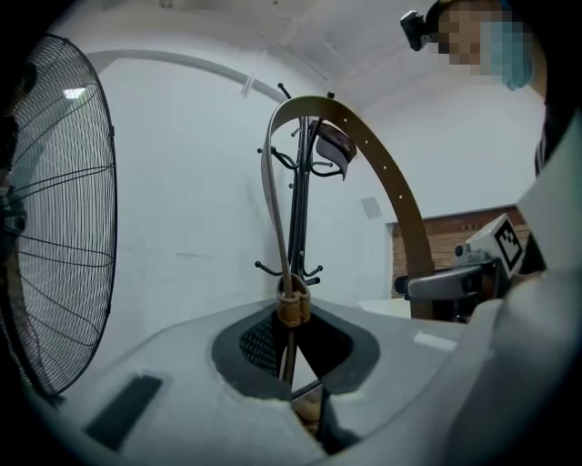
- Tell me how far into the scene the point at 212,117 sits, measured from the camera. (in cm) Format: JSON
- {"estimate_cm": 51.3}
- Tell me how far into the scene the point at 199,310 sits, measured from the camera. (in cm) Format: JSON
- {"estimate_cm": 43.6}
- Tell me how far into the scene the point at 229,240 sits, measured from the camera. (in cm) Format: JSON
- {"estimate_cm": 54.4}
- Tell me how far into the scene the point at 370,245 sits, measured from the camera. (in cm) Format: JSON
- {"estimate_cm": 120.1}
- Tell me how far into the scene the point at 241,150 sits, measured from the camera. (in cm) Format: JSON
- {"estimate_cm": 60.0}
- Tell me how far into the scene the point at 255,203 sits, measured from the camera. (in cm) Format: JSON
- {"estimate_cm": 62.8}
